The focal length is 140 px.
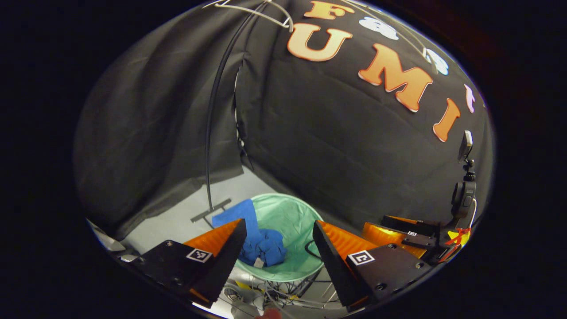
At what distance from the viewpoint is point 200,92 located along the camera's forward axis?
0.574 meters

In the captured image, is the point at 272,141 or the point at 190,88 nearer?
the point at 190,88

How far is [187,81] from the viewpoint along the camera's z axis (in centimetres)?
44.5

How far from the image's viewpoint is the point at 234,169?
99.4 cm

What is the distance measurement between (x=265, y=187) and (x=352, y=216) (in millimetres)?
707

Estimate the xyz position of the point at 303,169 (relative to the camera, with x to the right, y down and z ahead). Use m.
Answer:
(0.135, 0.050, 0.899)

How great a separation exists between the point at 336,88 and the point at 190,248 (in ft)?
2.486

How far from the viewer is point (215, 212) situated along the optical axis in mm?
749

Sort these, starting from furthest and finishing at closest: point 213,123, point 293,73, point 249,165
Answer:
point 249,165 → point 213,123 → point 293,73

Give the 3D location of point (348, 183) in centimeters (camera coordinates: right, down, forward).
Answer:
(40.4, 14.6, 78.8)

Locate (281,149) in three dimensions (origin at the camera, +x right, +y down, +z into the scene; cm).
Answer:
(-0.4, -9.2, 90.5)

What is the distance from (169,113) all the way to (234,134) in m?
0.480

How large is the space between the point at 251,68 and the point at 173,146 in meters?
0.683

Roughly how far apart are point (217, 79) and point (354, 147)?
0.693 meters

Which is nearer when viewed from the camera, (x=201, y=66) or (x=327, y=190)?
(x=201, y=66)

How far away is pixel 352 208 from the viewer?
2.845ft

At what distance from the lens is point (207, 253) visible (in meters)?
0.068

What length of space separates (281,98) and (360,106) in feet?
1.402

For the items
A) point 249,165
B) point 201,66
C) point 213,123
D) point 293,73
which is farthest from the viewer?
point 249,165

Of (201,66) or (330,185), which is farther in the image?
(330,185)

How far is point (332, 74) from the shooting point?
0.526m

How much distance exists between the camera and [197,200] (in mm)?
754

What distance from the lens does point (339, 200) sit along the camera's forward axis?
88.7 centimetres
